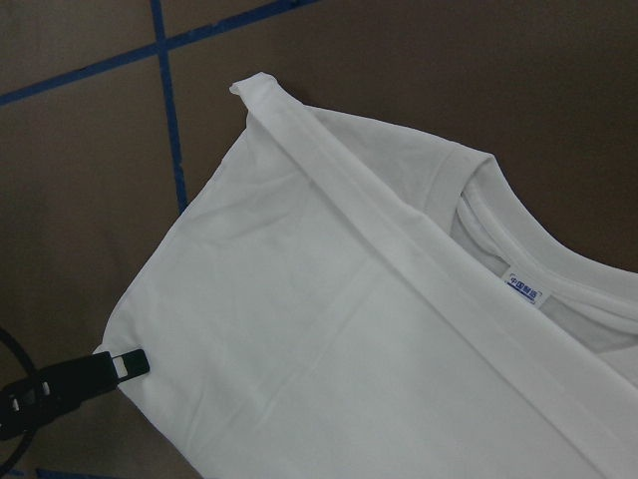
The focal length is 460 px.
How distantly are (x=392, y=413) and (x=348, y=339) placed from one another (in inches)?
2.29

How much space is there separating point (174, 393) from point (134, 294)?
0.090 meters

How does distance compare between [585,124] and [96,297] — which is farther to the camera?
[96,297]

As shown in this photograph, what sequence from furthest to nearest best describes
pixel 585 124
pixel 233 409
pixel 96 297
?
pixel 96 297, pixel 233 409, pixel 585 124

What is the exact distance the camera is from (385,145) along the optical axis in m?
0.310

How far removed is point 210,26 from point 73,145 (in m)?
0.177

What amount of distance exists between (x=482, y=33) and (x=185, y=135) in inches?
9.44

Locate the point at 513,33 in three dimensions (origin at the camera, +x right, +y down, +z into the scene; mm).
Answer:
(124, -131, 295)

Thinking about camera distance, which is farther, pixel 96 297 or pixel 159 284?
pixel 96 297

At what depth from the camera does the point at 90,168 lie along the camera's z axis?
0.426m

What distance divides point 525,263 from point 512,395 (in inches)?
3.31

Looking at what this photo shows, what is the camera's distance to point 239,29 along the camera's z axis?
1.182ft

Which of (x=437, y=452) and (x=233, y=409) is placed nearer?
(x=437, y=452)

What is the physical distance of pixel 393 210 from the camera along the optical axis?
0.307m

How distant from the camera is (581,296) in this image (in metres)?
0.270

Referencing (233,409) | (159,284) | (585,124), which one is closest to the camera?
(585,124)

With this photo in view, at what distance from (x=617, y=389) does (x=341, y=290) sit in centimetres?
17.7

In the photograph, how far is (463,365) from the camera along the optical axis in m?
0.301

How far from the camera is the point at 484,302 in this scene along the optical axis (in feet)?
0.950

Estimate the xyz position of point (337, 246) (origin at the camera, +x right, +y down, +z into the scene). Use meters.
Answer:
(0.012, 0.006, 0.329)

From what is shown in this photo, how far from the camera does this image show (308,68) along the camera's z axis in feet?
1.126

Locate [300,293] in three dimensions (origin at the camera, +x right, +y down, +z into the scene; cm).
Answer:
(-1.5, 4.2, 34.3)

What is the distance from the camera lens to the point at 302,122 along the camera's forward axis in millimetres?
328
